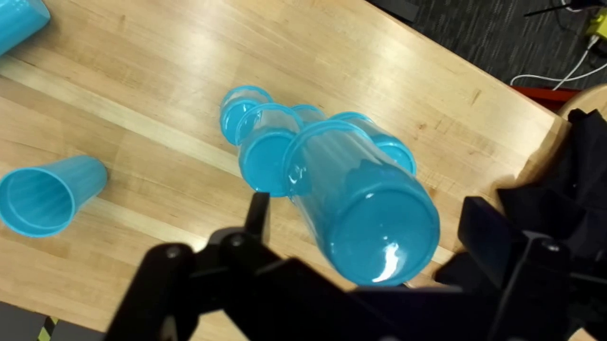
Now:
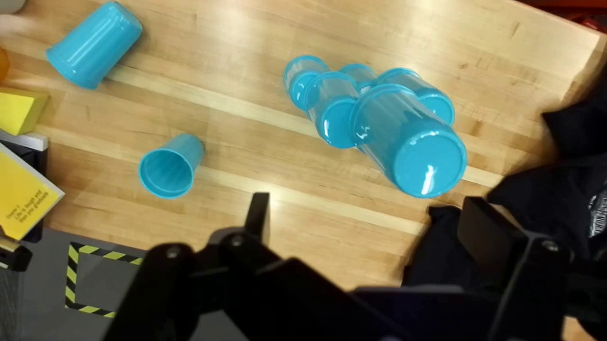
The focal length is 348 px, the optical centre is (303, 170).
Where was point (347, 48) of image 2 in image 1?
[299, 85]
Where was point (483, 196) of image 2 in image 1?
[432, 273]
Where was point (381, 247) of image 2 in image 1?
hidden
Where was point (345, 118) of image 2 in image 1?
[278, 157]
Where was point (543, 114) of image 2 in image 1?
[498, 190]
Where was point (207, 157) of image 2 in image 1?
[112, 189]
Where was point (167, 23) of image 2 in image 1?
[86, 19]
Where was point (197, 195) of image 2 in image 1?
[90, 235]
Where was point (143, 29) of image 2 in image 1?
[52, 19]
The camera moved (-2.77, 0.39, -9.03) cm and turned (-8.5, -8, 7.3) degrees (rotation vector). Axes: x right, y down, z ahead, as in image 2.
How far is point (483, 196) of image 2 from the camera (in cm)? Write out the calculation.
Match in image 1: (432, 273)
Lens distortion: small
Without the rotation = (432, 273) rotated by (8.5, 8, -7.3) degrees = (495, 203)
Disparity in x = 495 − 483 = 12 px
Pixels from centre = 495 − 303 = 192 px
Depth = (focal length × move right − pixels from centre × move ahead) ÷ disparity = (348 × (-2.77) − 192 × (-9.03)) ÷ 12 = (-963.96 − (-1733.76)) ÷ 12 = 769.8 ÷ 12 = 64.1 cm
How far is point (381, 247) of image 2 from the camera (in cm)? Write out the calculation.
Match in image 1: hidden, so can't triangulate
Estimated depth ≈ 67.0 cm
